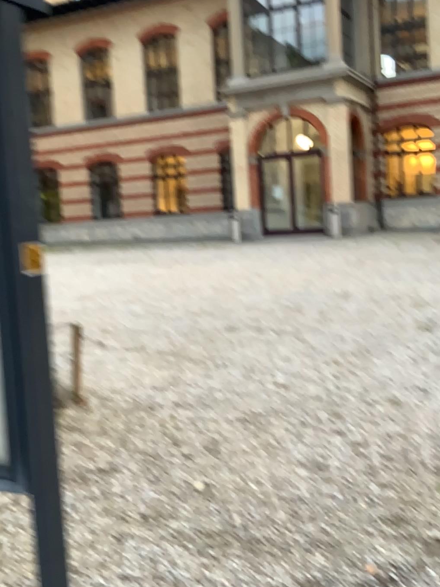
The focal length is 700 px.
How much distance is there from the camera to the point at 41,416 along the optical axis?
160 cm

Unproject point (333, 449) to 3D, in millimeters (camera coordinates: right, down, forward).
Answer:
(647, 886, 4080)

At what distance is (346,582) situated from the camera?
2765 millimetres

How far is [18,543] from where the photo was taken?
3.10m

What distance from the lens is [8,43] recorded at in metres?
1.54

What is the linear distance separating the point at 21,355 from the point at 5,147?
473 mm

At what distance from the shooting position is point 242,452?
4054mm

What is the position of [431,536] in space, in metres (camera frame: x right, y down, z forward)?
(0.90, 1.04, 3.09)

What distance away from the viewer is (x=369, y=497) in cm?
346

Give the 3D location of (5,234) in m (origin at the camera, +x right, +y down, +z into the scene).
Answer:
(-0.49, -0.13, 1.57)

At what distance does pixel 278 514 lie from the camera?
131 inches

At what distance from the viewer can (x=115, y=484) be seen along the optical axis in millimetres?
3659

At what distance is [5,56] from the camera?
1.53 metres
